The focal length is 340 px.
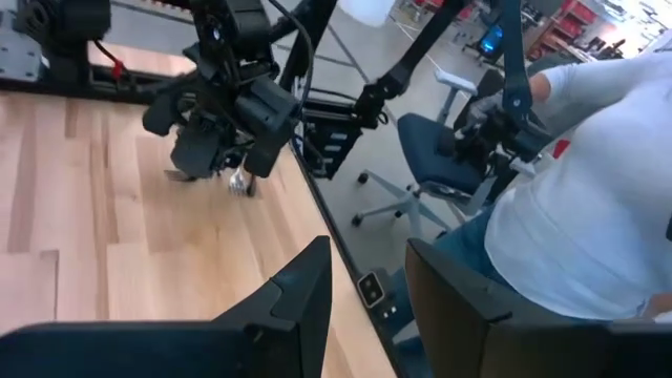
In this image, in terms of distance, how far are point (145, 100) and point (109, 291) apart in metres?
0.346

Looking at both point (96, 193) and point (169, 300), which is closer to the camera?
point (169, 300)

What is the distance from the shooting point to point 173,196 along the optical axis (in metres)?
0.491

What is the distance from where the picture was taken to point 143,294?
15.24 inches

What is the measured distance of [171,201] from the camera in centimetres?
48.4

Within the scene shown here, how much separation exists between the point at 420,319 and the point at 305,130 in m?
0.699

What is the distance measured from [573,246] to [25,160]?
35.13 inches

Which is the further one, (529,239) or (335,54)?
(335,54)

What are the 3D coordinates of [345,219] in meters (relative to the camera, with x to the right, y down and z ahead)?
(0.038, 0.150, 1.836)

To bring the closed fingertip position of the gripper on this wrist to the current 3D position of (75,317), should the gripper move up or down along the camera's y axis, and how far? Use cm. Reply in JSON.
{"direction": "down", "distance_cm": 10.9}

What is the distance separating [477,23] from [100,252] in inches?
246.38

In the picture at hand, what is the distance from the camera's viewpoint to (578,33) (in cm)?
415.3

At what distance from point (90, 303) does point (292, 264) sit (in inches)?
15.17

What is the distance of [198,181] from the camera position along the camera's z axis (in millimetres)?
530

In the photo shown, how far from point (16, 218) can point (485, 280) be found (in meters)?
0.500

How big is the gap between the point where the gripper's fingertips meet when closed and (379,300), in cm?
40.4

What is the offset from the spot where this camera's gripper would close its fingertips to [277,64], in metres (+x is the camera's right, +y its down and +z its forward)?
(-0.084, -0.172, 0.298)

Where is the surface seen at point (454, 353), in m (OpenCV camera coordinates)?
(0.025, 0.034, 0.072)

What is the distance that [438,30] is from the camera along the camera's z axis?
862 millimetres

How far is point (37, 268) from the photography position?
1.173 ft

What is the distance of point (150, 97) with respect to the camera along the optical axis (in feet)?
1.899

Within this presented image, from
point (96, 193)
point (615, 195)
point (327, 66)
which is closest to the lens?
point (96, 193)

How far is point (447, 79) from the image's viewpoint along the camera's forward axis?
1720 millimetres

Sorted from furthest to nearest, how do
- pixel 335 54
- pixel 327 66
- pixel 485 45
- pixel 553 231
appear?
pixel 485 45 → pixel 335 54 → pixel 327 66 → pixel 553 231

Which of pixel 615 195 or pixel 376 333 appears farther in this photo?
pixel 615 195

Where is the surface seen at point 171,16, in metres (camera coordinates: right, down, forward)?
(-1.217, -1.281, 2.453)

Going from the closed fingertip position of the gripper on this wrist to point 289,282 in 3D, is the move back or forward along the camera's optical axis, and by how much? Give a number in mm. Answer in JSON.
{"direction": "back", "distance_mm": 37}
